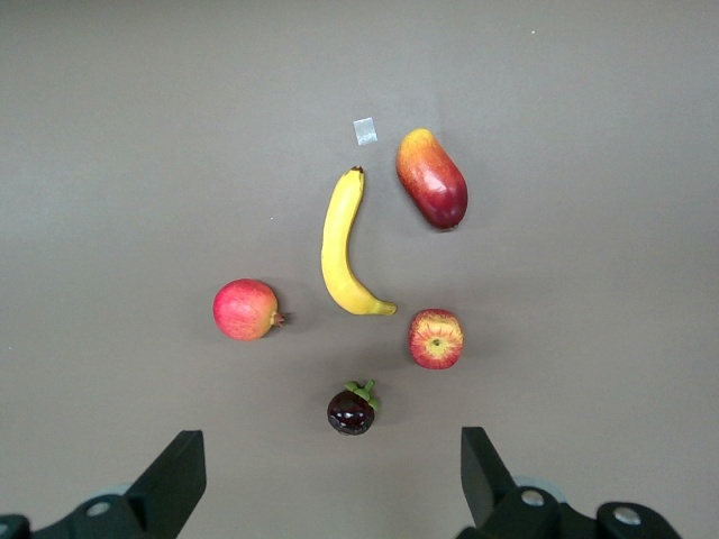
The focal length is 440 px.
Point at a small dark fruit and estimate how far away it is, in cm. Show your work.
Pixel: (353, 407)
Edge pixels: (351, 382), (354, 434)
Size in the image = sqrt((354 - 351)**2 + (434 - 382)**2) = 52 px
Actual size ~ 6.6 cm
Distance from the camera = focal length * actual size / size in the image = 440 * 6.6 / 52 = 55.8 cm
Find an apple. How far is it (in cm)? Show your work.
Pixel: (435, 337)
Edge pixels: (435, 309), (435, 368)
Size in the image = 368 - 309 = 59 px
Actual size ~ 7.1 cm
Distance from the camera = focal length * actual size / size in the image = 440 * 7.1 / 59 = 52.9 cm
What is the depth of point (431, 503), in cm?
61.6
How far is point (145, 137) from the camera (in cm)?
55.4
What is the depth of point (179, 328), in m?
0.594
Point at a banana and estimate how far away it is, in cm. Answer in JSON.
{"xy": [351, 294], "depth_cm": 53.7}
